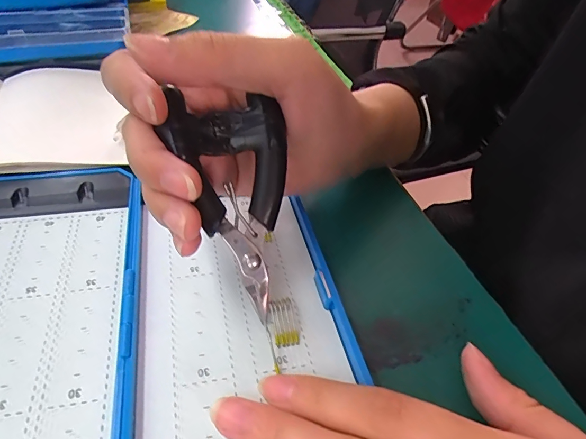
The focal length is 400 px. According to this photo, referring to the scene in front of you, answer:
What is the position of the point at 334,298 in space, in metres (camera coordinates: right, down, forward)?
(0.017, 0.034, 0.174)

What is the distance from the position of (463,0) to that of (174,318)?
85.63 inches

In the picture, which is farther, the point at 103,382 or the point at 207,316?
the point at 207,316

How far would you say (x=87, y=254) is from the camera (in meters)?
0.187

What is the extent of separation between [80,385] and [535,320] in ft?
0.650

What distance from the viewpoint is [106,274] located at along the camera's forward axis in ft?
0.588

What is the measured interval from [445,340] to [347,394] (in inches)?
2.48

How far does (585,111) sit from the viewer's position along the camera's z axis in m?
0.208

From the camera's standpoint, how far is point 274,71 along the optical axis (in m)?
0.144

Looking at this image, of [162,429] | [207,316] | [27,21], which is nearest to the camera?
[162,429]

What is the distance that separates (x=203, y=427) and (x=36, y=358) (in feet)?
0.235

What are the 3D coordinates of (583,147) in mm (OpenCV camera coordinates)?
(139, -35, 207)

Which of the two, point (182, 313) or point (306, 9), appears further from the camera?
point (306, 9)

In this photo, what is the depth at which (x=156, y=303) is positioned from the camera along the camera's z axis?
171mm

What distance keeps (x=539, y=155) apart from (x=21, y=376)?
276mm

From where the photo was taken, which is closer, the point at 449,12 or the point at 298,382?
the point at 298,382

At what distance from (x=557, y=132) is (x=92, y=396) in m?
0.253

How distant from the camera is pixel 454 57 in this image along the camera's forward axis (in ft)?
1.060

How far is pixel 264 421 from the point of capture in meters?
0.130

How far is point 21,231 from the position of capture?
0.633 feet

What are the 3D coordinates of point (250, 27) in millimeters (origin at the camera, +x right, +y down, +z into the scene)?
(-87, -384, 793)

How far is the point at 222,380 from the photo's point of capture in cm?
14.9

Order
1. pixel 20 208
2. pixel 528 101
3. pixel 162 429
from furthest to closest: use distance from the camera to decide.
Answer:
pixel 528 101 → pixel 20 208 → pixel 162 429
